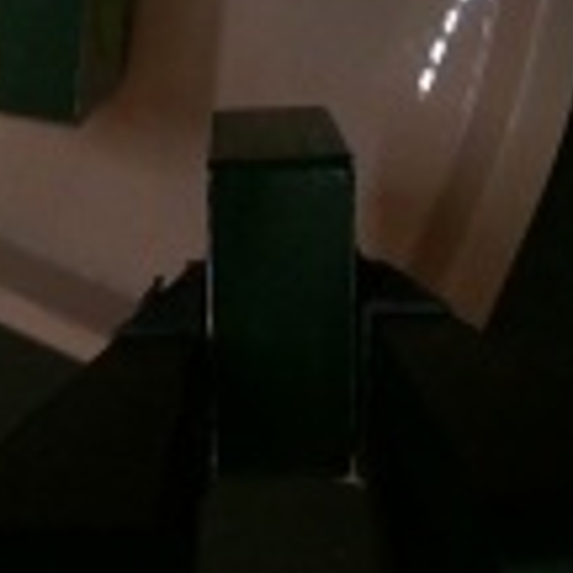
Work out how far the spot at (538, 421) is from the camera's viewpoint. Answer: 9.0 cm
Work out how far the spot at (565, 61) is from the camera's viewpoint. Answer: 18.2 cm
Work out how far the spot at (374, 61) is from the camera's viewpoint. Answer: 19.2 cm
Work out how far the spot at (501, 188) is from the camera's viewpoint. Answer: 18.7 cm
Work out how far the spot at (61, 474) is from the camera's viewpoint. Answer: 8.4 cm
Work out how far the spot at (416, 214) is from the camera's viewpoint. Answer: 19.9 cm
